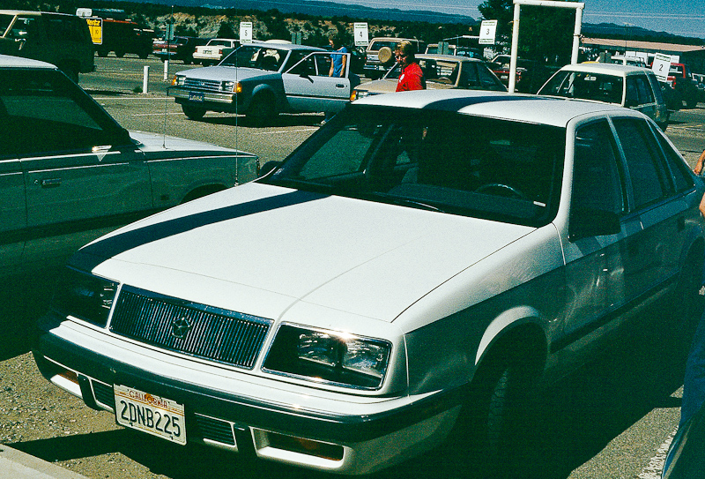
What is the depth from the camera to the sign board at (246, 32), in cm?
1365.6
